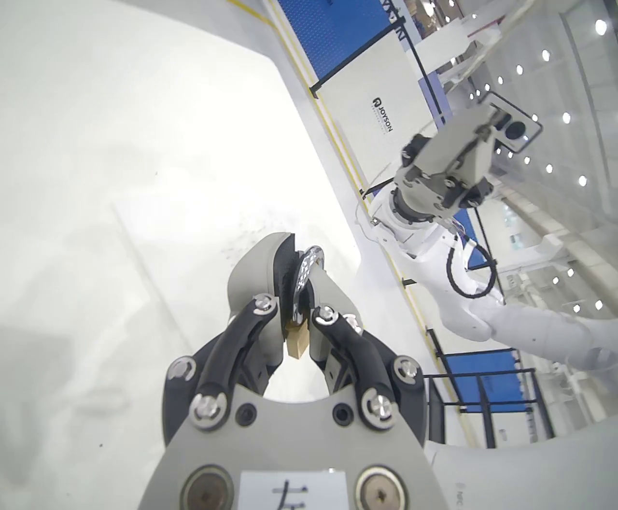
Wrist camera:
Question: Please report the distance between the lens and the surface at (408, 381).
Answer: about 70 millimetres

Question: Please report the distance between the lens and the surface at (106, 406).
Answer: about 168 millimetres

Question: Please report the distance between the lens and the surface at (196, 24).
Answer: about 1434 millimetres

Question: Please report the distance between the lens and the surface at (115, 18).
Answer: about 246 millimetres

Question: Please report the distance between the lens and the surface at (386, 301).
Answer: about 3108 millimetres

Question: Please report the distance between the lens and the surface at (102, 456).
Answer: about 157 millimetres

